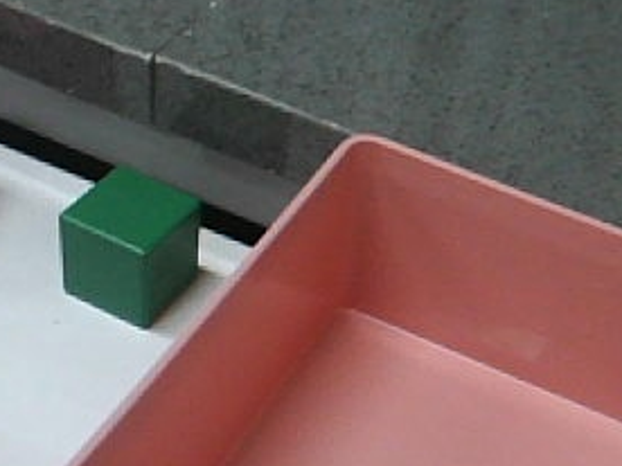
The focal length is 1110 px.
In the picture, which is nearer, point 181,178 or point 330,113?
point 330,113

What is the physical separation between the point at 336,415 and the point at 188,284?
110 millimetres

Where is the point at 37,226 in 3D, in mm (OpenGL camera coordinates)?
(-141, 3, -578)

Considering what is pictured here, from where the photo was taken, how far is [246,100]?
20.65 inches

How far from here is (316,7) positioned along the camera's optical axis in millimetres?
591

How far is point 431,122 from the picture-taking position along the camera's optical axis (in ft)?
1.723

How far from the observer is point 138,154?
0.582 m

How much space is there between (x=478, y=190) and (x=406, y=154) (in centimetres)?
3.6

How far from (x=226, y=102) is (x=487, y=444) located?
7.91 inches

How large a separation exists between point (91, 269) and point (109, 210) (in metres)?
0.029

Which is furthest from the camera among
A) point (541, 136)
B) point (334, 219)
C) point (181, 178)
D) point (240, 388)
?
point (181, 178)

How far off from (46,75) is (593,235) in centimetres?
28.5

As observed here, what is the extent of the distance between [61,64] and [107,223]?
0.321 ft

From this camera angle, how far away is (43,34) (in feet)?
1.825

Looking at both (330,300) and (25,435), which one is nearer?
(25,435)

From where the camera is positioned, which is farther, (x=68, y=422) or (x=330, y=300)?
(x=330, y=300)

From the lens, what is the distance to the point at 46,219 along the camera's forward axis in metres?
0.584

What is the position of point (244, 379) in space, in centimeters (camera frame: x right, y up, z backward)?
(-2.8, -6.1, -45.9)

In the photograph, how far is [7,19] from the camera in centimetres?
56.1

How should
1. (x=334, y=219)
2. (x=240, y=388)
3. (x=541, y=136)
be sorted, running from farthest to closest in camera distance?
(x=541, y=136)
(x=334, y=219)
(x=240, y=388)

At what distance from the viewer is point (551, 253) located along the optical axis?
0.482 m

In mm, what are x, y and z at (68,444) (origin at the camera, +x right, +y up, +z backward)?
(-105, -92, -477)

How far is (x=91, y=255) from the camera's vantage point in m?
0.520
